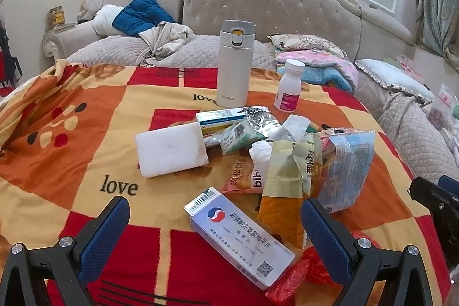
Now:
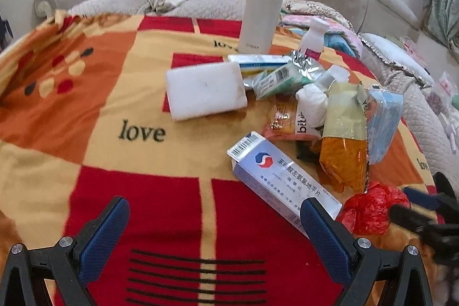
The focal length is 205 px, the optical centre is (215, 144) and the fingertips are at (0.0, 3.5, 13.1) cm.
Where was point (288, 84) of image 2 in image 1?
[245, 140]
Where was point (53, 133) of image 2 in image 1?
[49, 182]
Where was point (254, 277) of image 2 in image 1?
out of view
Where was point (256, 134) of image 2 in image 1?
[213, 190]
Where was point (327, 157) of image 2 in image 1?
[263, 215]
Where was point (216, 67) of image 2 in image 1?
[179, 129]
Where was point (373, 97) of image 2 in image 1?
[333, 143]
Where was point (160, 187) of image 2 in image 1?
[128, 234]
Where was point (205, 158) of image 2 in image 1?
[168, 211]
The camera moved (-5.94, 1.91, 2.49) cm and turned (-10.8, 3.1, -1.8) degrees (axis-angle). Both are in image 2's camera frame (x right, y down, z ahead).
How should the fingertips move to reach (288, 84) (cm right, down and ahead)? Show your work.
Same point in image 1: (245, 140)
Lens distortion: too large to triangulate
Estimated depth ~ 21.7 cm
Right of the camera ~ 8.4 cm
Down from the camera ~ -6.8 cm
Offset = (right, down, depth) - fingertips = (8.4, -6.8, 21.7) - (0.0, 3.5, 13.1) = (8.4, -10.3, 8.6) cm
Would the fingertips close on that exact spot? no
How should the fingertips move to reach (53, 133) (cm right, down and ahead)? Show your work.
Same point in image 1: (49, 182)
Lens distortion: too large to triangulate
Estimated depth ~ 19.8 cm
Right of the camera ~ -20.5 cm
Down from the camera ~ -1.3 cm
Offset = (right, down, depth) - fingertips = (-20.5, -1.3, 19.8) - (0.0, 3.5, 13.1) = (-20.5, -4.8, 6.7) cm
Would the fingertips close on that exact spot? no
